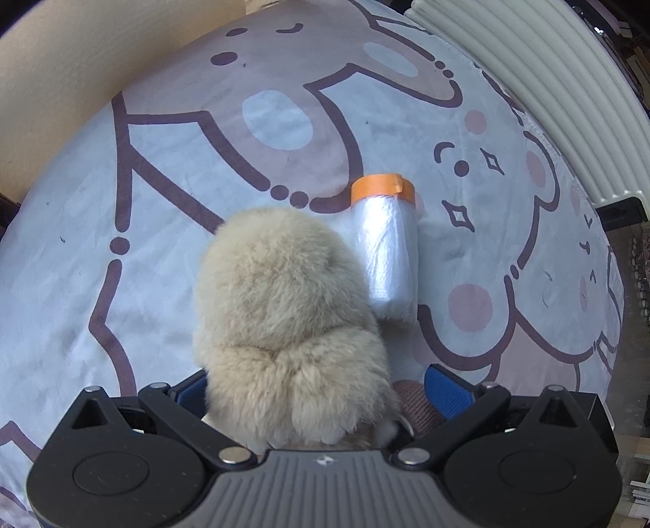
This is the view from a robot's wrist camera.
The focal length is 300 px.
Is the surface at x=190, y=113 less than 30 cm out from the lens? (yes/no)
yes
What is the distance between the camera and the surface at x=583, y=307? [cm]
I'd say 29.3 cm.
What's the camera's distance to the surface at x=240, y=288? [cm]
The depth is 11.1 cm.
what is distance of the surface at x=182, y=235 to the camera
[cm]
Close to 17.4 cm.
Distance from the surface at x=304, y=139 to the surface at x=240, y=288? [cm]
~14.7 cm
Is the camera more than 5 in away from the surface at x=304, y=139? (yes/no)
yes
